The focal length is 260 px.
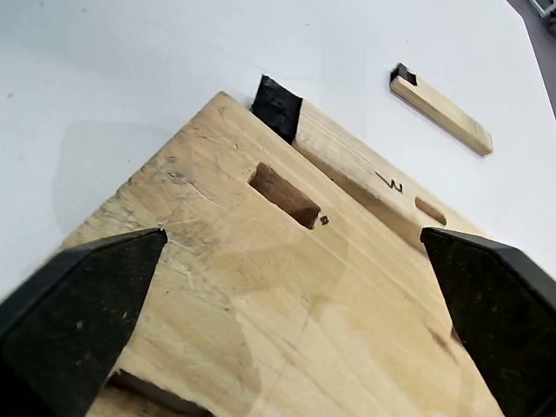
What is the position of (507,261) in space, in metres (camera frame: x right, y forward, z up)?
(0.053, 0.064, -0.009)

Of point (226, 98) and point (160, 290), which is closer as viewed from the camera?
point (160, 290)

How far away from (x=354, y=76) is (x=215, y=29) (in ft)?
0.383

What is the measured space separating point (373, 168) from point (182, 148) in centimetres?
10.9

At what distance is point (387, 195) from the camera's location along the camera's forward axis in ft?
0.516

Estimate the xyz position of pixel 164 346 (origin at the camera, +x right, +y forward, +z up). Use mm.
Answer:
(-42, 92, -43)

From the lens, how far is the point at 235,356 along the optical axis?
99 mm

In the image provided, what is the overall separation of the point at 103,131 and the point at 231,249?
0.276 ft

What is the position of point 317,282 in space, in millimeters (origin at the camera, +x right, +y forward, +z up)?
(14, 120, -28)

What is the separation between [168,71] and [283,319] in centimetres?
14.8

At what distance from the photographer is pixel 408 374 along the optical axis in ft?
0.401

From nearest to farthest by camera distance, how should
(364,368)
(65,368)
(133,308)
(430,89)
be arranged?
(65,368) < (133,308) < (364,368) < (430,89)

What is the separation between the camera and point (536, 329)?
2.19 inches

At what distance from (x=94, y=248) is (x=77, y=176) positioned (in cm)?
6.7

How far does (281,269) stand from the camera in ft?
0.380

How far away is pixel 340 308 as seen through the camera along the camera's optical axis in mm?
120

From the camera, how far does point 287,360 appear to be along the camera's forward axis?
10.5cm

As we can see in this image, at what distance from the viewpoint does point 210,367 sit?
9.5 centimetres

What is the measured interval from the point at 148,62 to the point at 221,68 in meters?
0.041

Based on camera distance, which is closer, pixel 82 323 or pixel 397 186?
pixel 82 323

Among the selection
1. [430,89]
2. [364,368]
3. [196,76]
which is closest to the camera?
[364,368]

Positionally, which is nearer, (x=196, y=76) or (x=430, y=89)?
(x=196, y=76)

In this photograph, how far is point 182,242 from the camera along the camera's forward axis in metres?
0.104
